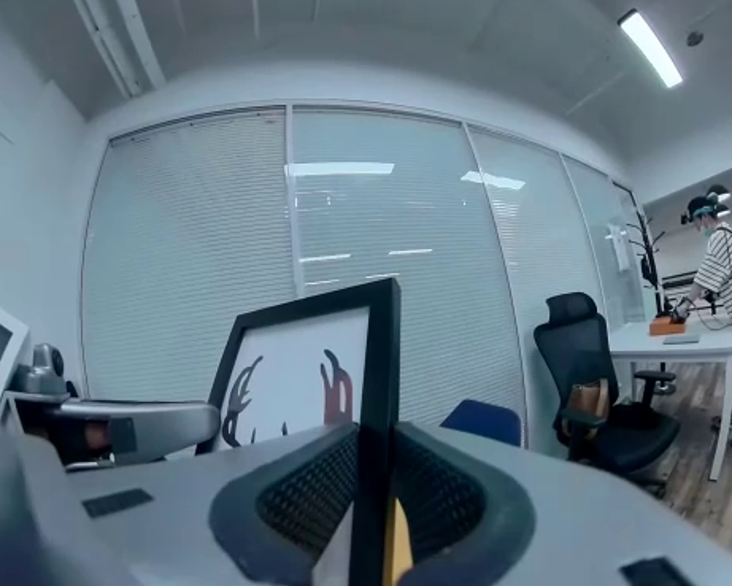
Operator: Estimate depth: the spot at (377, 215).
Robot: The depth is 107.6 cm.
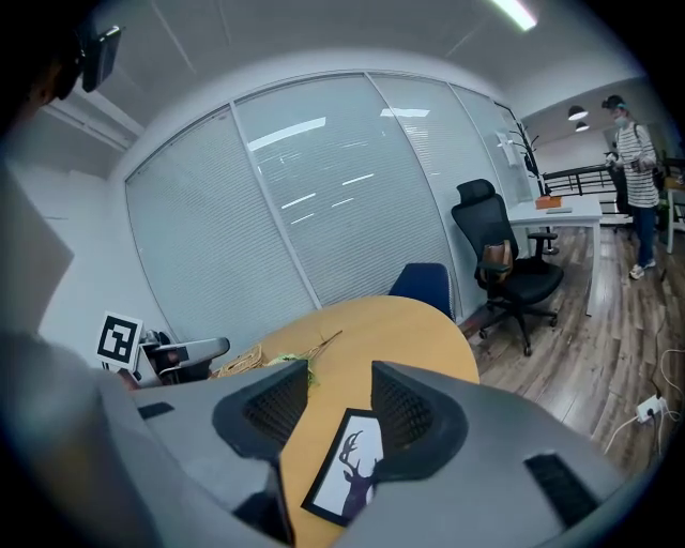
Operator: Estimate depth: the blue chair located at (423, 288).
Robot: The depth is 70.6 cm.
